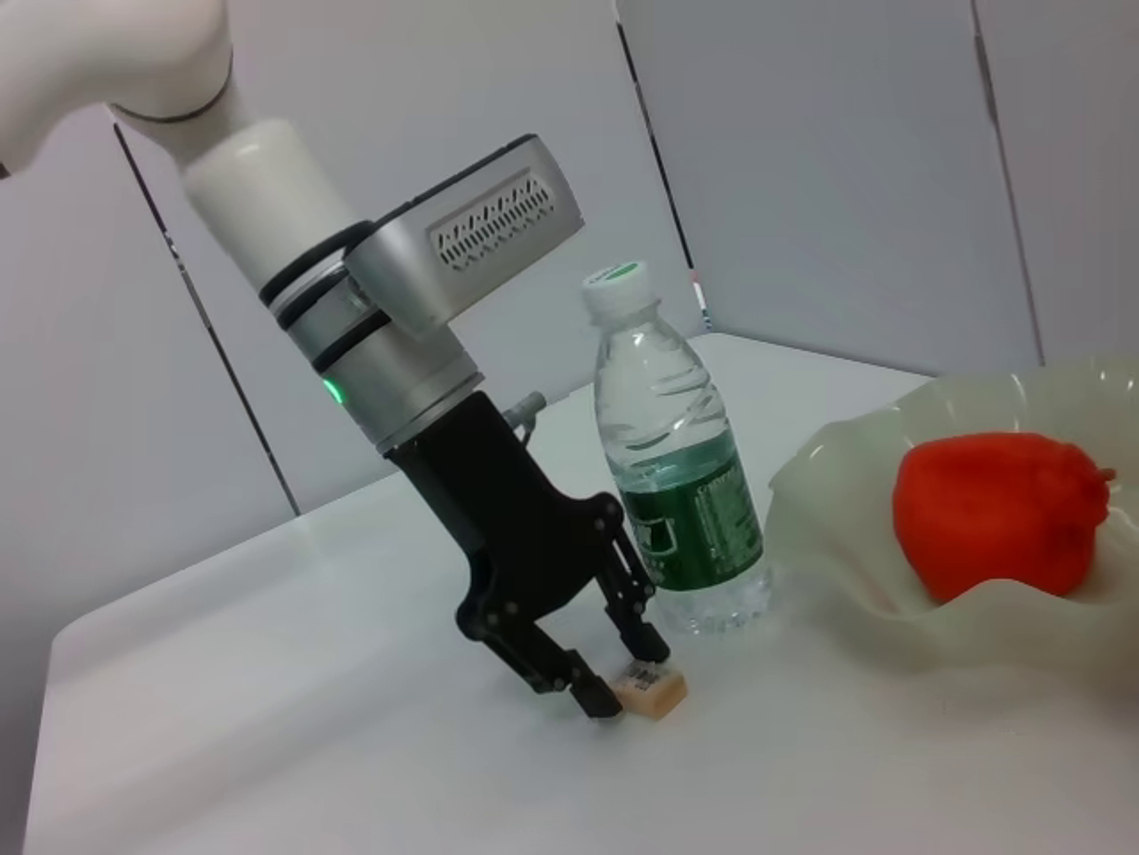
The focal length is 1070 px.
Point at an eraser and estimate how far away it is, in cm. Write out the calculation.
Position in the image: (648, 690)
Opposite edges: (626, 712), (671, 667)
Span in pixels = √((671 − 626)² + (712 − 667)²) = 64 px
True span ≈ 2.8 cm
Depth = focal length × true span ÷ span in pixels = 1070 × 2.8 ÷ 64 = 46.8 cm
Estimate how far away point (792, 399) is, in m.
0.770
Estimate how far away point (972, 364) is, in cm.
68.2
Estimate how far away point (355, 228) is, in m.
0.414
